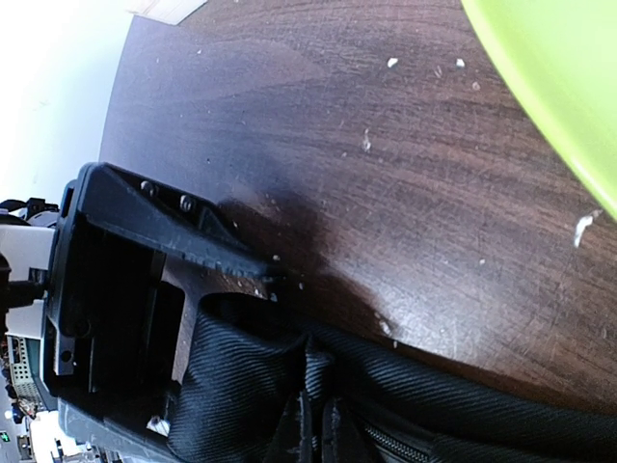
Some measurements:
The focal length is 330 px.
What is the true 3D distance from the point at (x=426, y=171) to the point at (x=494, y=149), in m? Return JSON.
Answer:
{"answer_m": 0.018}
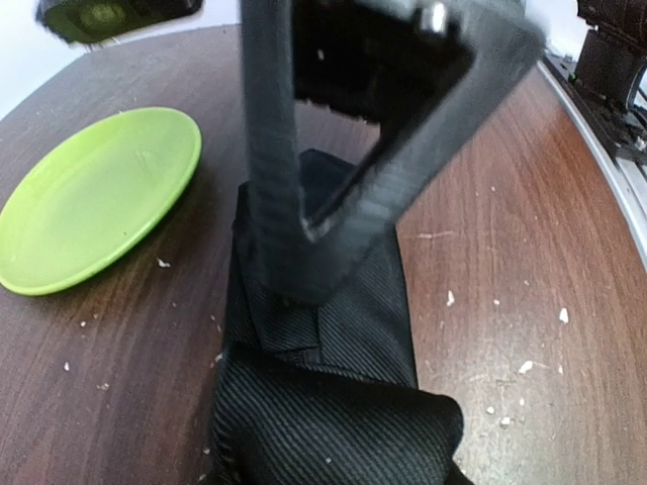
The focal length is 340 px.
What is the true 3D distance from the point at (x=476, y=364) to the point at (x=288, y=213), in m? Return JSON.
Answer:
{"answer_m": 0.090}
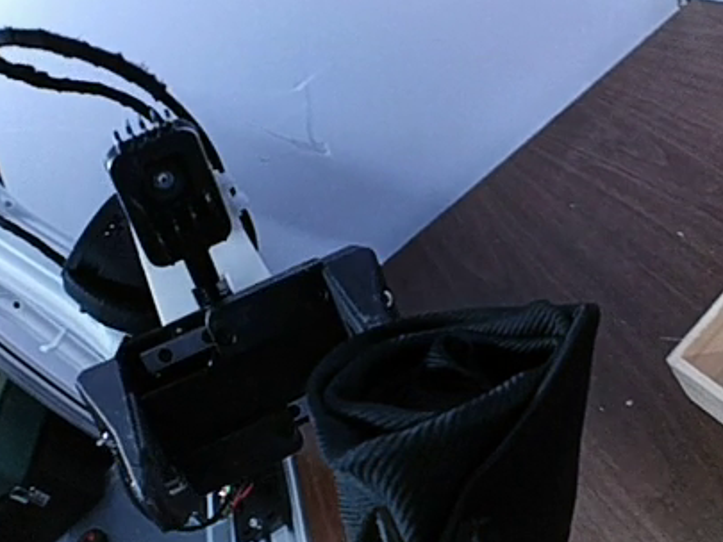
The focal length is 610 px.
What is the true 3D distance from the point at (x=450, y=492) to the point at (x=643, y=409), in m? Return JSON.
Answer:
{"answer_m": 0.350}
